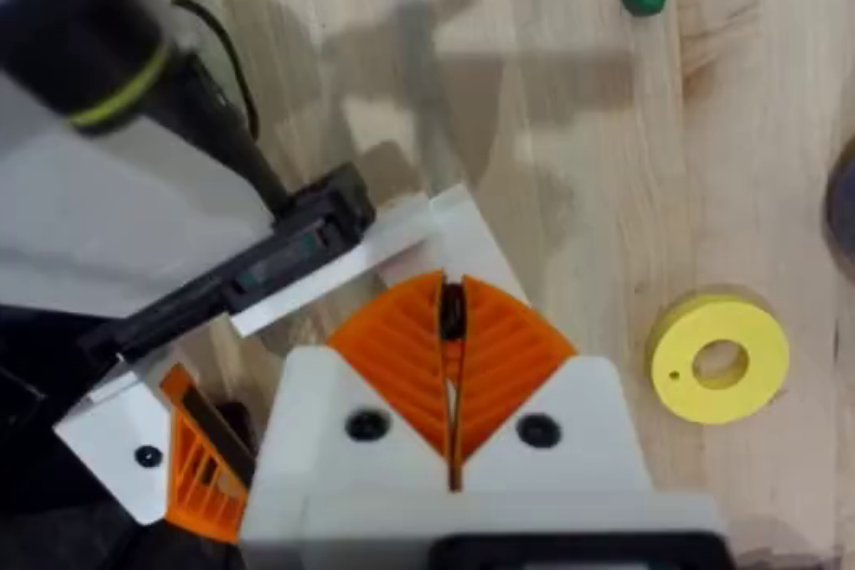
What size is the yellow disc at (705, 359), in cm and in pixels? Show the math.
True size ≈ 8.9 cm
Edge pixels: (649, 359), (788, 359)
Apparent size = 788 - 649 = 139 px
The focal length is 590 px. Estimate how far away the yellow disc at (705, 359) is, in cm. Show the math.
Depth = focal length * true size / apparent size = 590 * 8.9 / 139 = 37.8 cm
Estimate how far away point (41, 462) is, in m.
1.531
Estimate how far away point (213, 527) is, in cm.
23.7
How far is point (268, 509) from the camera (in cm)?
10.0
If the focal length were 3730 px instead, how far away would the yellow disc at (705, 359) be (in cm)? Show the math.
Depth = focal length * true size / apparent size = 3730 * 8.9 / 139 = 238.8 cm
